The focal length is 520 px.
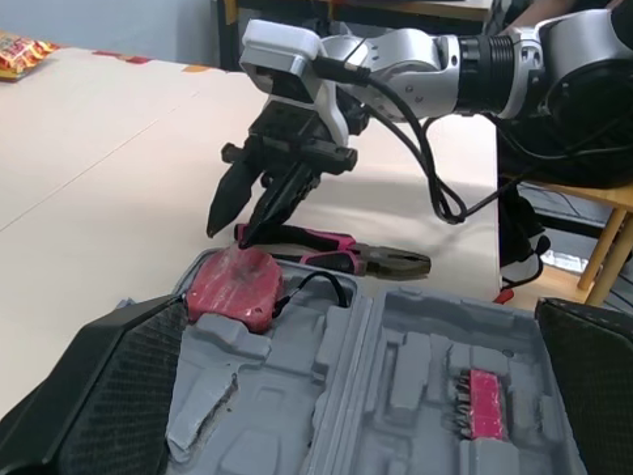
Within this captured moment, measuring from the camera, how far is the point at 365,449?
0.262 m

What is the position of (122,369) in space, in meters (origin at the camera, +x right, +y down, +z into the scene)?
(-0.027, 0.018, 0.072)

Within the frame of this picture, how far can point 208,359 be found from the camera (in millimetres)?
306

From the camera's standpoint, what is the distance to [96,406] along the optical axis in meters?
0.064

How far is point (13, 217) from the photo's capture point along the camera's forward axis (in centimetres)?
43.6

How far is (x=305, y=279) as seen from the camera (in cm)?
36.6

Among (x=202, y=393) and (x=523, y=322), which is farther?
(x=523, y=322)

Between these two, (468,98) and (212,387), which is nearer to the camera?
(212,387)

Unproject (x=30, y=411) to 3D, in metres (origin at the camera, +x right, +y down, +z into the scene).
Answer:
(-0.035, 0.021, 0.061)

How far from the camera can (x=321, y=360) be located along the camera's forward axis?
0.305 meters

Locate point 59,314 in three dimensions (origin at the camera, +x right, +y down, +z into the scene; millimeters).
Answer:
(-171, 51, 342)

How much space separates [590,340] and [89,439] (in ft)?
0.247

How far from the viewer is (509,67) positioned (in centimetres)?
39.3

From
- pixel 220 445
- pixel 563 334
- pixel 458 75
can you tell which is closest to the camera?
pixel 563 334

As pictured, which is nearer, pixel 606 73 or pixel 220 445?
pixel 220 445

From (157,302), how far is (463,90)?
1.183 feet

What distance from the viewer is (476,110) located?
415 mm

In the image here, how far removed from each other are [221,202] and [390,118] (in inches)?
6.22

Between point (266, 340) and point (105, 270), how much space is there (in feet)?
0.476

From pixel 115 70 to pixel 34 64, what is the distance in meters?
0.106

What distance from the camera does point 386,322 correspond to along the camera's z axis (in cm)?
34.1

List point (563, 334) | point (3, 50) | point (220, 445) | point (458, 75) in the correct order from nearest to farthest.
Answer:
point (563, 334) < point (220, 445) < point (458, 75) < point (3, 50)

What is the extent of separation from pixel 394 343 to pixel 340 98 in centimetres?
18.1
